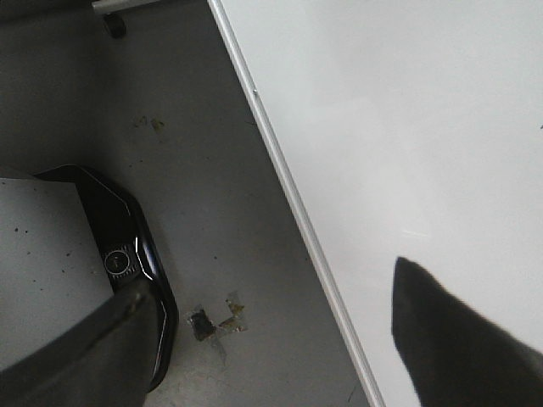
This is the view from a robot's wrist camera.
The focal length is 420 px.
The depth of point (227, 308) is 1.053 m.
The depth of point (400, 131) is 0.334 m.
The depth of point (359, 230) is 0.378 m.
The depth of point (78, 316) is 0.687 m.
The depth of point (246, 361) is 1.032 m.
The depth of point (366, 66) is 0.345 m.
